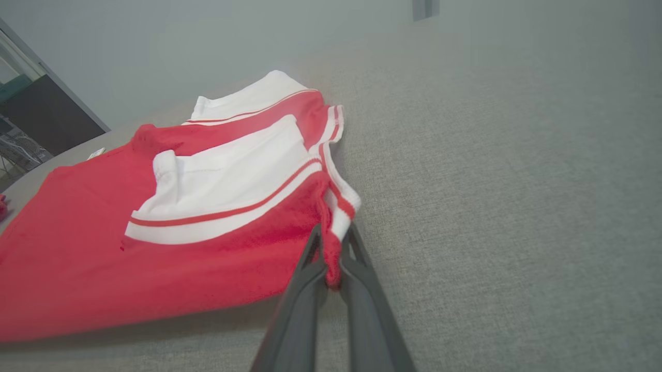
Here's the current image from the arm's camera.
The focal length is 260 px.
Does the spot at 155,221 appear closer to the camera than the spot at 427,243 in this picture? Return a boolean. -> false
Is the spot at 389,186 at less than 7 centimetres from the camera? Return a boolean. -> false
Order the spot at 586,297 and the spot at 543,236 by distance to the camera: which is closest? Answer in a sentence. -> The spot at 586,297 is the nearer one.
